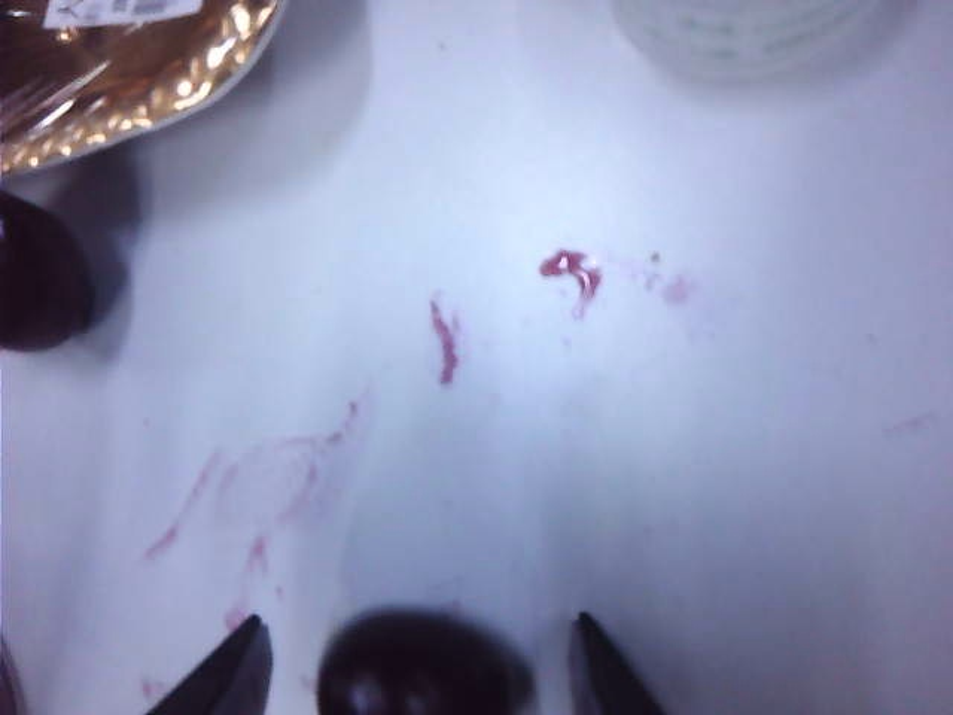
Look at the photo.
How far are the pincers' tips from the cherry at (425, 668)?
0.006 m
